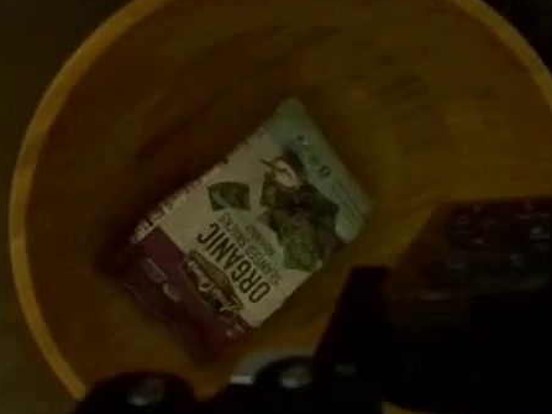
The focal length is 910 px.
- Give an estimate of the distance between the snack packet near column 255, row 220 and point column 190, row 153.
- I'd say 5.5 cm.
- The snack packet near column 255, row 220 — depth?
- 51.8 cm from the camera.
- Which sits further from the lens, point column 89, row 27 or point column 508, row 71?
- Point column 89, row 27 sits farther back.
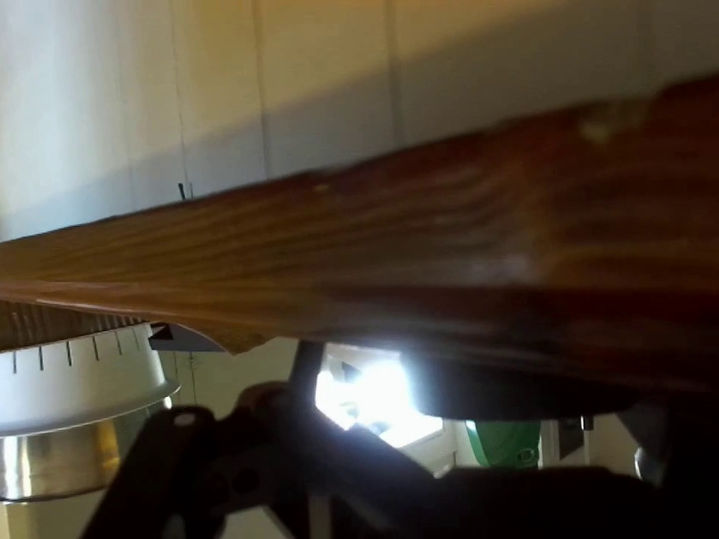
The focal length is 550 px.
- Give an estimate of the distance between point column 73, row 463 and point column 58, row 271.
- I'd say 46.6 cm.
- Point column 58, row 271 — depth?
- 24.8 cm from the camera.
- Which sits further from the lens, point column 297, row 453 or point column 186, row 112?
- Point column 186, row 112 sits farther back.
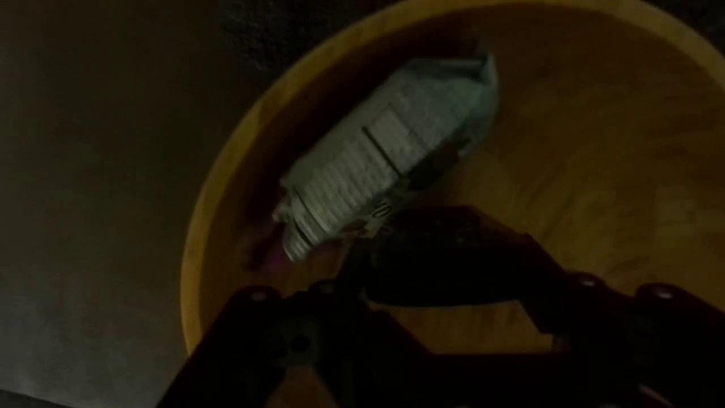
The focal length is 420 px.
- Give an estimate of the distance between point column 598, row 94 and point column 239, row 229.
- I'd say 18.4 cm.
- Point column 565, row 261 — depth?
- 29.4 cm from the camera.
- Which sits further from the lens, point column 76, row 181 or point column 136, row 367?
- Point column 136, row 367 sits farther back.
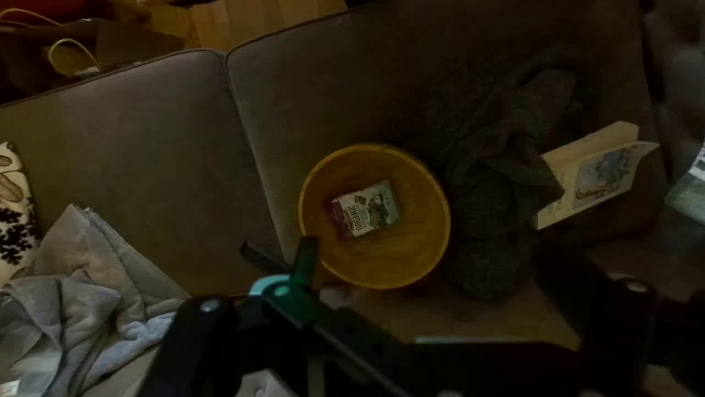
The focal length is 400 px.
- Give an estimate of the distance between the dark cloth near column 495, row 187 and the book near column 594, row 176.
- I'd say 18.9 cm.
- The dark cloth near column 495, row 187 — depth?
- 64.9 cm from the camera.
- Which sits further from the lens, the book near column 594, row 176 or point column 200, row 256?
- Point column 200, row 256 sits farther back.
